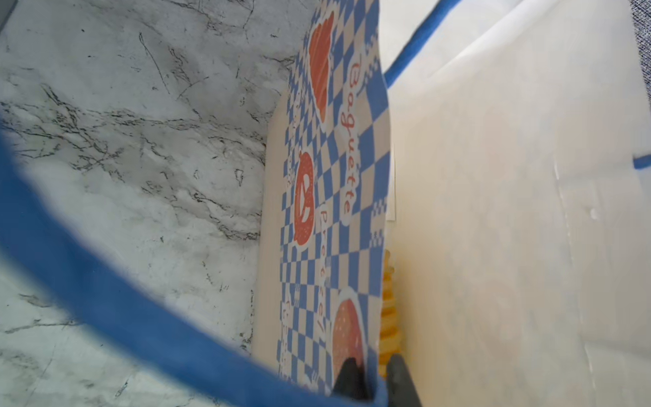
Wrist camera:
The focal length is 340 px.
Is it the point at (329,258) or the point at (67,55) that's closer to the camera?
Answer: The point at (329,258)
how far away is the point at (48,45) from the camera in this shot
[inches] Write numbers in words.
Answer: Twelve inches
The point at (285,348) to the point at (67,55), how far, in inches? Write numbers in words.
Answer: Twelve inches
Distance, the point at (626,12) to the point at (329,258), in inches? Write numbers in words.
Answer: Six inches
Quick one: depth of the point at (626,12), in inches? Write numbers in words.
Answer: Five inches
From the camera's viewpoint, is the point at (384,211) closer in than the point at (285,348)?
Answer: Yep
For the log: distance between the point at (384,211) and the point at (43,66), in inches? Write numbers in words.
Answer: Fourteen inches
